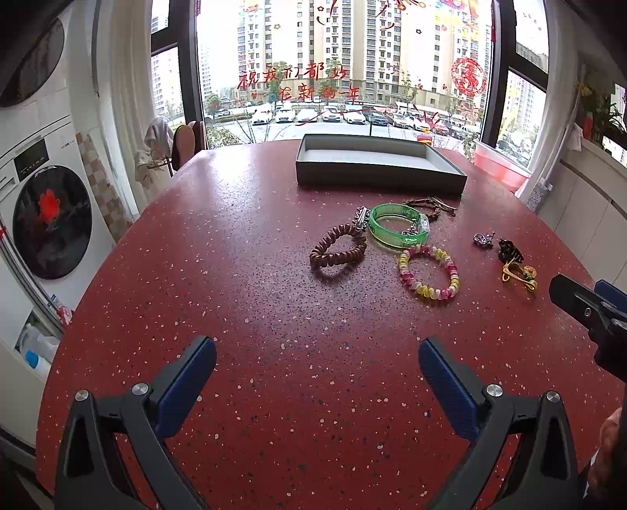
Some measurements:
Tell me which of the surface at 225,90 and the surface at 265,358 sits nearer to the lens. The surface at 265,358.
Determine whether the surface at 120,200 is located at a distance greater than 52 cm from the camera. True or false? True.
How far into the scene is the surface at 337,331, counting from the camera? 17.6 cm.
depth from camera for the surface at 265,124 114.0 cm.
